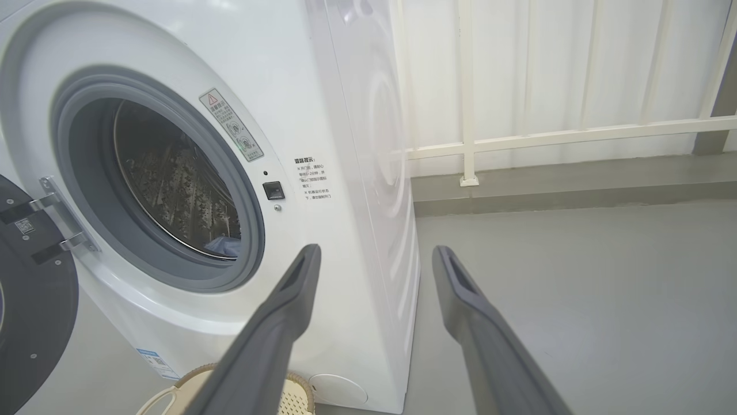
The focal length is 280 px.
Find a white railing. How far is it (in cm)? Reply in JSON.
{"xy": [482, 144], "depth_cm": 99.3}
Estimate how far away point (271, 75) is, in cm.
24.8
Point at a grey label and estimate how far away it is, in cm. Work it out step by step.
Pixel: (213, 101)
Opposite edges: (207, 93), (258, 158)
Apparent span = √((258 - 207)² + (158 - 93)²) = 83 px
True span ≈ 8.4 cm
Distance = focal length · true span / apparent span = 280 · 8.4 / 83 = 28.3 cm
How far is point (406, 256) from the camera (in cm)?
59.6
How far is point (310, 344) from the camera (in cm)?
42.8
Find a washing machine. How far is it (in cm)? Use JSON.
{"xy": [203, 146], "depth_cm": 31.9}
